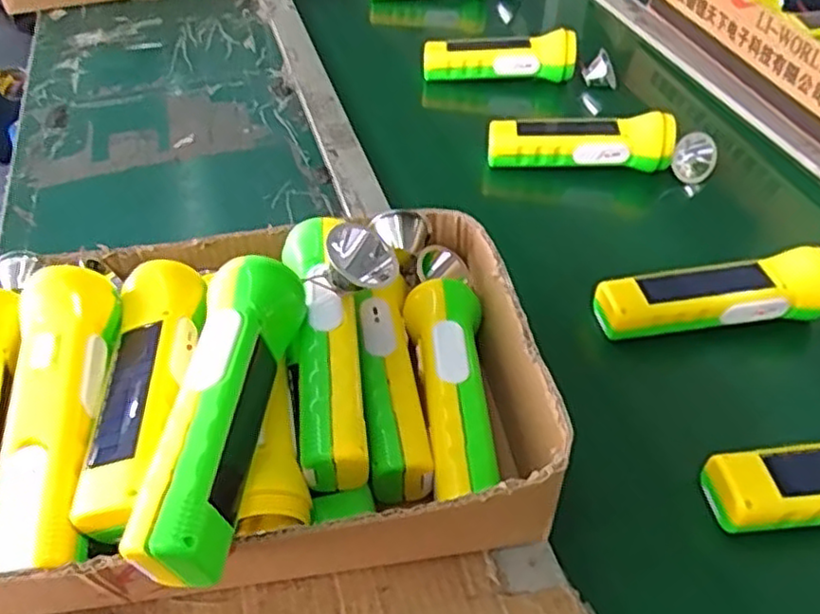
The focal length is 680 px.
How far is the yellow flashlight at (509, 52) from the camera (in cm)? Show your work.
Opposite edges: (422, 56), (577, 55)
Actual size ≈ 17.4 cm
Size in pixels = √((577 − 422)² + (56 − 55)²) = 155 px
Distance = focal length × actual size / size in pixels = 680 × 17.4 / 155 = 76.3 cm
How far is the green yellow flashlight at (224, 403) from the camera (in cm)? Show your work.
Opposite edges: (271, 258), (162, 585)
Actual size ≈ 16.5 cm
Size in pixels = √((271 − 162)² + (585 − 258)²) = 345 px
Distance = focal length × actual size / size in pixels = 680 × 16.5 / 345 = 32.5 cm
